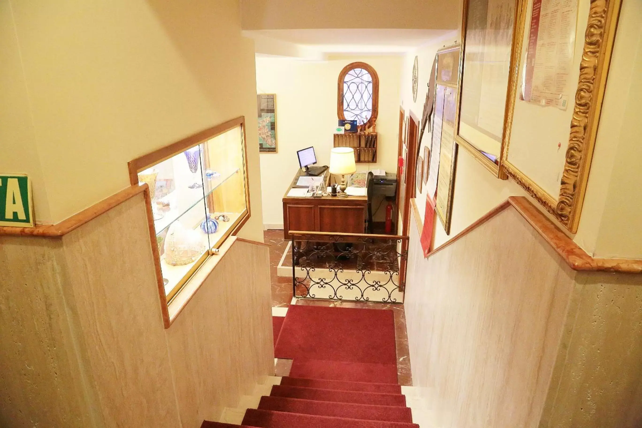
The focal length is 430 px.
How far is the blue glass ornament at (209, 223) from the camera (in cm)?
242.4
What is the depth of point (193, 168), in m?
2.184
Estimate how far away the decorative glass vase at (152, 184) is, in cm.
183.5
